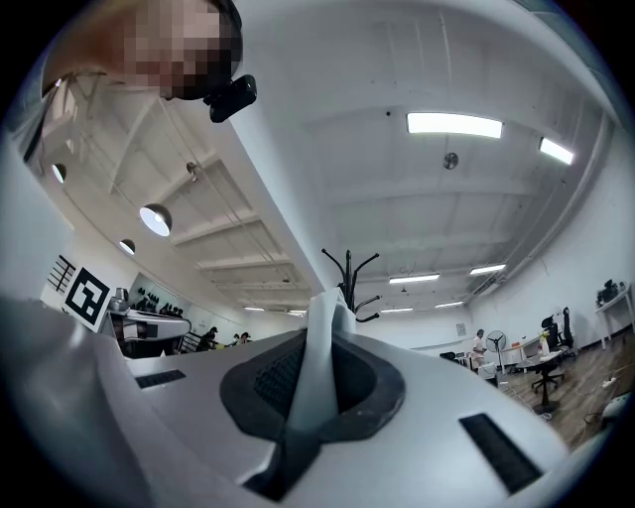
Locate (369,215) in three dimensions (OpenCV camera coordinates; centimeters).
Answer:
(105.9, -81.7, 294.3)

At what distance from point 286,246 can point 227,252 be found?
3.966m

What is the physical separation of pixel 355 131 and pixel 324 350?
2.579m

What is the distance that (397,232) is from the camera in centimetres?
316.7

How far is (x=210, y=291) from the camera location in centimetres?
605.6

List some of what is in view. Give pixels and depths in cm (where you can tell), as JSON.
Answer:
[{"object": "rack", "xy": [350, 276]}, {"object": "grey cloth", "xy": [322, 341], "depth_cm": 9.2}]

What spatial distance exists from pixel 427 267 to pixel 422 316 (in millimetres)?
2710

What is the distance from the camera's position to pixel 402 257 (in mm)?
3748

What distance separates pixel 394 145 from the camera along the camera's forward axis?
184.3 centimetres

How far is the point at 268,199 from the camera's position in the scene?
1.064 meters

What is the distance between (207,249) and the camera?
4.494m

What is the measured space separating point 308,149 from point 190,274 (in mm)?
6531

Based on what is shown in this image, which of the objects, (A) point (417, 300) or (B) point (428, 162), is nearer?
(B) point (428, 162)

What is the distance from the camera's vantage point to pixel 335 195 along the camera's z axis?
2711 millimetres

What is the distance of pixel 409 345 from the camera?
4668mm

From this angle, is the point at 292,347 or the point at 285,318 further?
the point at 285,318

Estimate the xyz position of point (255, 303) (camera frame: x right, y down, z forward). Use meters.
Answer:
(-2.894, 2.206, 6.481)

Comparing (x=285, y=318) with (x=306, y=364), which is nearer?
(x=306, y=364)
